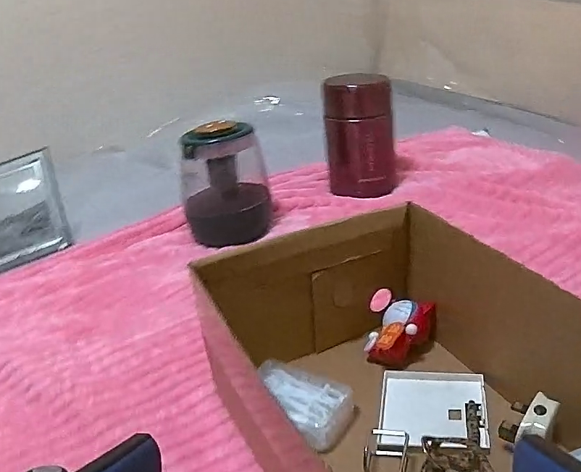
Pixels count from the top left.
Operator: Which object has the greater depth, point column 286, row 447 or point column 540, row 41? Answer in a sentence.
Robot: The farther one is point column 540, row 41.
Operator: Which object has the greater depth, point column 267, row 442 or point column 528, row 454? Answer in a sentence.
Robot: The farther one is point column 267, row 442.
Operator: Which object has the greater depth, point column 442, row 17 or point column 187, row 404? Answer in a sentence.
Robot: The farther one is point column 442, row 17.
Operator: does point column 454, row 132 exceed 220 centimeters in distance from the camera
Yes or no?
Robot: No
